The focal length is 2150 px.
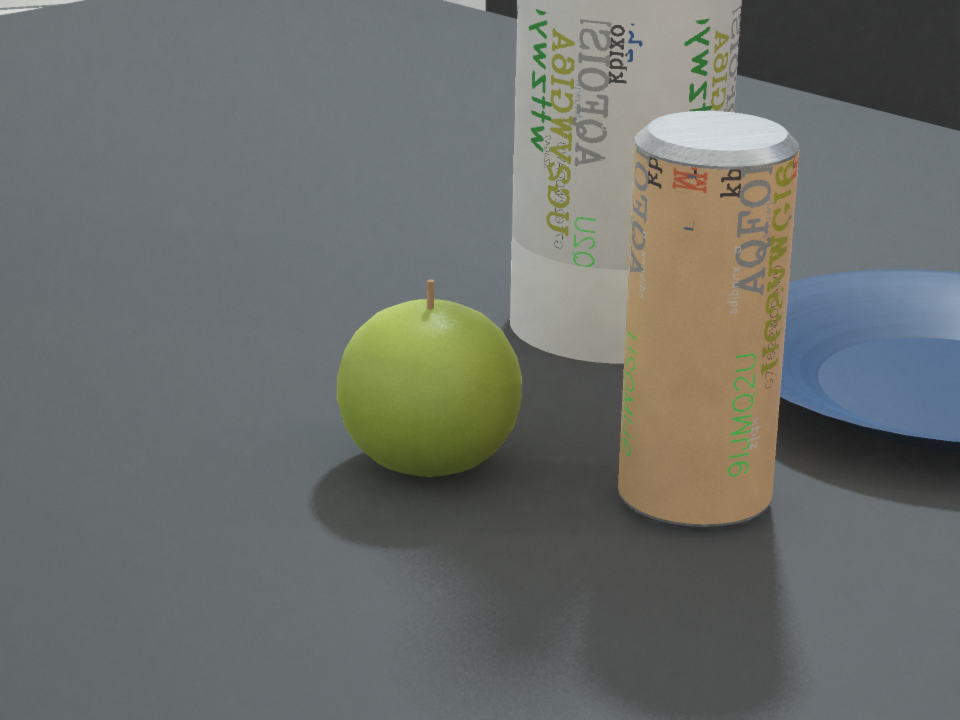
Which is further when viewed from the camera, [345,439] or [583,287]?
[583,287]

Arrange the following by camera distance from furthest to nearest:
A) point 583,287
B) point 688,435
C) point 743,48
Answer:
point 743,48, point 583,287, point 688,435

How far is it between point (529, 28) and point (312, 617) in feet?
0.908

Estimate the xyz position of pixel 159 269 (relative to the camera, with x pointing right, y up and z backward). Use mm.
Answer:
(-142, 40, -954)

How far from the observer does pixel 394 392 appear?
73.0 cm

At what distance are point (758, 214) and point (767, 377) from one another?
5.9 cm

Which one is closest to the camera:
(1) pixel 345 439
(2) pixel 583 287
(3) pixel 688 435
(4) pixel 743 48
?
(3) pixel 688 435

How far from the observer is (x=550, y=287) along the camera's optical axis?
862 mm

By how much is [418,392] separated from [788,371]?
17.5cm

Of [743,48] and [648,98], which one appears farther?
[743,48]

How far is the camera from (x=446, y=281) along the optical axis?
947 millimetres

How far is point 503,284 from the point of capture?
0.944 meters

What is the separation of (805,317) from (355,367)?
0.737ft

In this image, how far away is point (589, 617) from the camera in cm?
67.2

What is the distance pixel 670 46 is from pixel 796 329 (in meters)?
0.132

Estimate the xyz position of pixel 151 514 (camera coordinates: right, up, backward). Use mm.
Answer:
(-112, -52, -732)

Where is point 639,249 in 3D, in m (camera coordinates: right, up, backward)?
(0.052, 0.036, -0.701)

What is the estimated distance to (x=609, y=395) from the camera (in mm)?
833

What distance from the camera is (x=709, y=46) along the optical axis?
825 millimetres

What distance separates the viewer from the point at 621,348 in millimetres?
860

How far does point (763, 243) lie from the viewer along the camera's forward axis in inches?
27.08

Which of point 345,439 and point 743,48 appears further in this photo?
point 743,48

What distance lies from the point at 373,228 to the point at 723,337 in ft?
1.130
